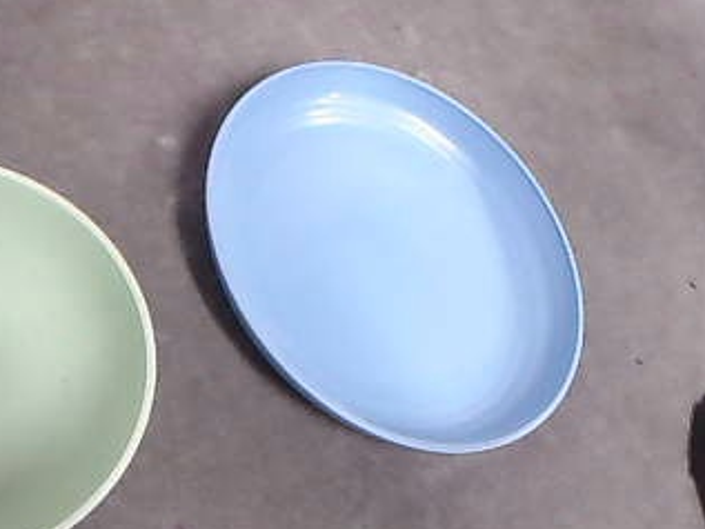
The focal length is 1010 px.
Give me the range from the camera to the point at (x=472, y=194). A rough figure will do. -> 524 millimetres
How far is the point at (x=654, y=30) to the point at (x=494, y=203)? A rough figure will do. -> 269 millimetres
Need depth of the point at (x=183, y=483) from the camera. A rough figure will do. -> 386 millimetres
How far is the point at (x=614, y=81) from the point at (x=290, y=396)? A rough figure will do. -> 350 millimetres
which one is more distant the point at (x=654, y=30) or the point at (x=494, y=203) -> the point at (x=654, y=30)
